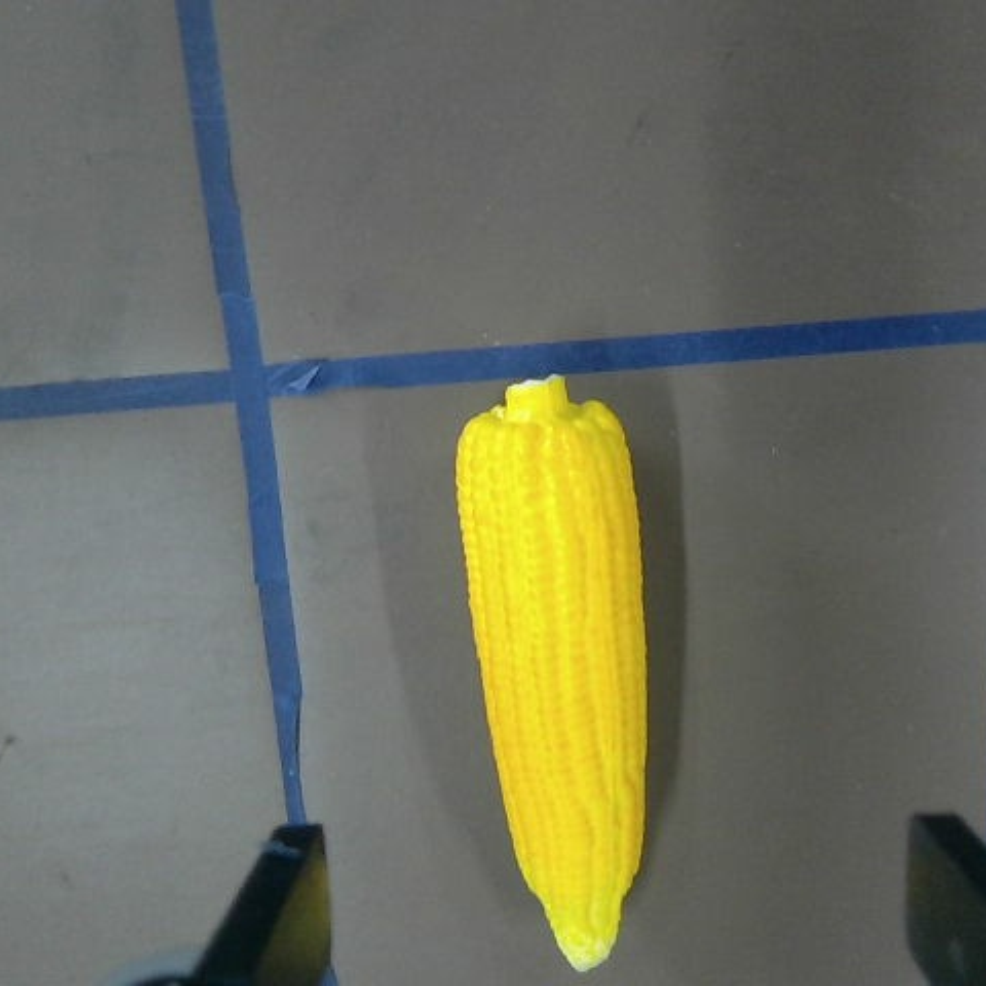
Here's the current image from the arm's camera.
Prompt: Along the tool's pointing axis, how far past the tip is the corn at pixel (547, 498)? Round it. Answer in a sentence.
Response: Ignoring sideways offset, the corn at pixel (547, 498) is ahead of the fingertips along the gripper's axis by 10 cm.

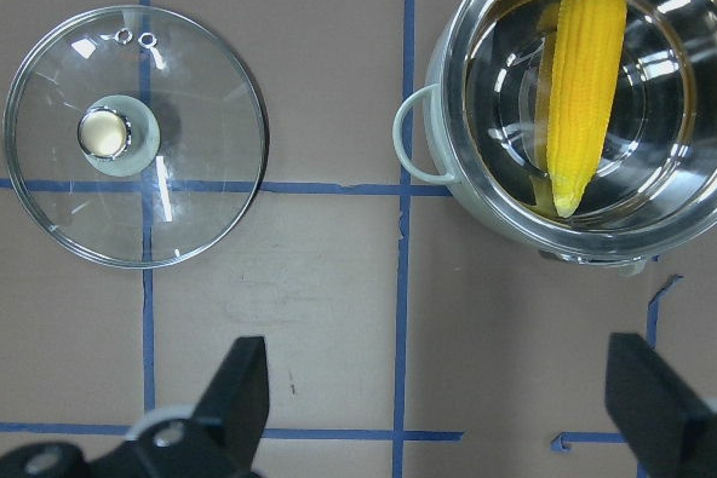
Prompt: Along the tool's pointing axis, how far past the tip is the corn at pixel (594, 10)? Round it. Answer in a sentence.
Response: Ignoring sideways offset, the corn at pixel (594, 10) is ahead of the fingertips along the gripper's axis by 30 cm.

